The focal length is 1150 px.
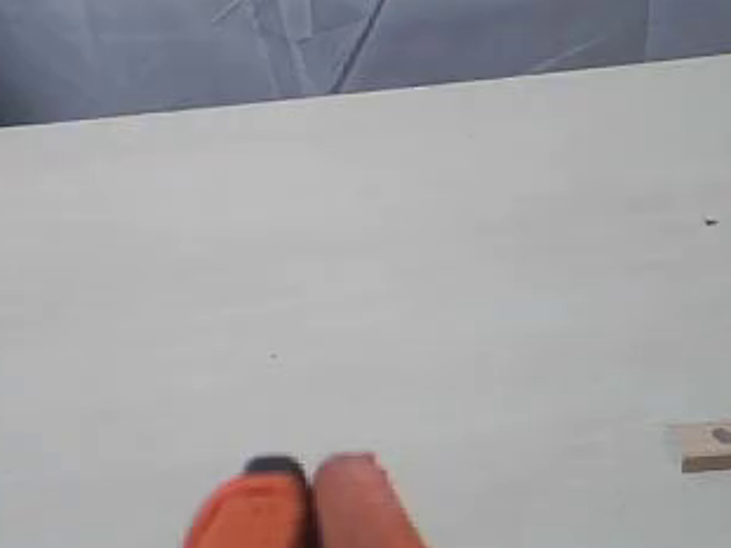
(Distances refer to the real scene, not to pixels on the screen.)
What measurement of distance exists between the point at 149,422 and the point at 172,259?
119 mm

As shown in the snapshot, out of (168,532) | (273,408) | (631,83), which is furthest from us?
(631,83)

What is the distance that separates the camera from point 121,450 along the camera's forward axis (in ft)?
1.389

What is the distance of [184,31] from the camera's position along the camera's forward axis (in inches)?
31.64

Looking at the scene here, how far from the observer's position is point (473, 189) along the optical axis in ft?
1.945

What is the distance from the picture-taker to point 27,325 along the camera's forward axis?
495mm

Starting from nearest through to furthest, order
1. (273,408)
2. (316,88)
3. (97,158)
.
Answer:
(273,408) → (97,158) → (316,88)

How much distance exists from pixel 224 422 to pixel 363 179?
8.05 inches

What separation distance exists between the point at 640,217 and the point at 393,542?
0.486m

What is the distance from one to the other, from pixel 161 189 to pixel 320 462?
9.38 inches

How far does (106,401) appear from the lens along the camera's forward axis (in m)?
0.449

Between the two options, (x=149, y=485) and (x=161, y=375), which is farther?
(x=161, y=375)

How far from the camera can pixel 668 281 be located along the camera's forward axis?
1.689 feet

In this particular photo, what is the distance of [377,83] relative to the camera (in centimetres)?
84.1

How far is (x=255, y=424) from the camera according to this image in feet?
1.426

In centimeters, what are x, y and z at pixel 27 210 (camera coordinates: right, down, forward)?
(-17.4, -3.3, 58.5)

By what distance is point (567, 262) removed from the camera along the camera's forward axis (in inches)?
20.83

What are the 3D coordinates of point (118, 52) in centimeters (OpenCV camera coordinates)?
(-17.6, -15.7, 81.1)

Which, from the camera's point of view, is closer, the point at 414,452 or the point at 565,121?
the point at 414,452

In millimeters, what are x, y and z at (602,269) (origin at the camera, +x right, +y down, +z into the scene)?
(105, -2, 523)

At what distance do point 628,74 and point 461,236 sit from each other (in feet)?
0.764

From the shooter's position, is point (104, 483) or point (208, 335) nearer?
point (104, 483)

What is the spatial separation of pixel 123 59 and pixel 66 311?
35.6cm
